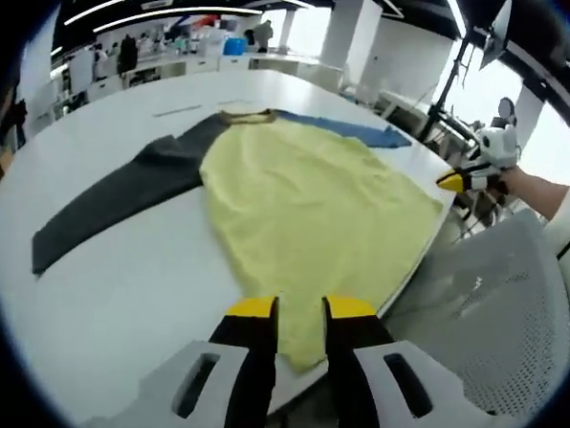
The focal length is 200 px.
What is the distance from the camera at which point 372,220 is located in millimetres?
249

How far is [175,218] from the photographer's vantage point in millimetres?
204

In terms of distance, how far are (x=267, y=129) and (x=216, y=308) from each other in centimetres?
32.5

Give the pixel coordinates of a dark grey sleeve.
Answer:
(119, 191)

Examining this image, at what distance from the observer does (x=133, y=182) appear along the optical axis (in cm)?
22.6

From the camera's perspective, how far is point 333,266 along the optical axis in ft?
0.64

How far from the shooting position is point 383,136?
496 mm

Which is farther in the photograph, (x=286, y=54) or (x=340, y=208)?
(x=286, y=54)

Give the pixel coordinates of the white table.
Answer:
[109,292]

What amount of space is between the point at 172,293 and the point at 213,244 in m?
0.07

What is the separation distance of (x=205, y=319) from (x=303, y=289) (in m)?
0.09

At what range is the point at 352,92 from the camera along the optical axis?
310.3 centimetres

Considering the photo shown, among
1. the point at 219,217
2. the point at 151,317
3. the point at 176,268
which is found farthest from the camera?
the point at 219,217

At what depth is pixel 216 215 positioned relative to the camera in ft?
0.69

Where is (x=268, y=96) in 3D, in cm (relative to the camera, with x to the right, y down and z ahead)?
(-5.9, -37.2, 56.7)

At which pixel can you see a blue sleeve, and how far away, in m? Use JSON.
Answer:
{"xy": [353, 129], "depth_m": 0.475}

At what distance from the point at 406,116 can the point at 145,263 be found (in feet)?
8.87

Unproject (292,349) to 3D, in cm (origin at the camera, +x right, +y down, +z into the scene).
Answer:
(0.4, 10.7, 13.6)

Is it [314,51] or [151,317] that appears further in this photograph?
[314,51]

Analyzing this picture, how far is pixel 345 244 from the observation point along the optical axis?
216mm
